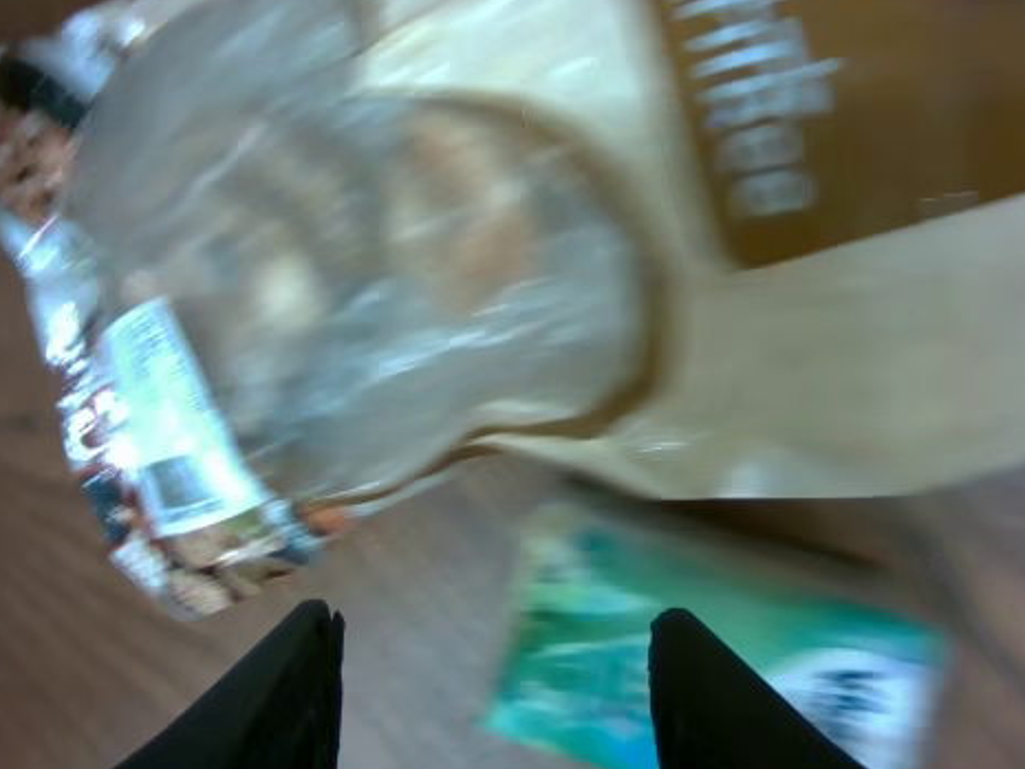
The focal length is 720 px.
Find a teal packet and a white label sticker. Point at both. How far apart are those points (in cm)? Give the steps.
Teal packet: pixel (845, 657), depth ≈ 11.8 cm
White label sticker: pixel (199, 485), depth ≈ 15.7 cm
Offset across the image ≈ 12.6 cm
Depth offset = 15.7 - 11.8 = 3.9 cm
Total distance = √(offset across the image² + depth offset²) = √(12.6² + 3.9²) = 13.2 cm
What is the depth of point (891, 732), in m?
0.12
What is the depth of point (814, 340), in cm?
14.1
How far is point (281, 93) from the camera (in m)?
0.14
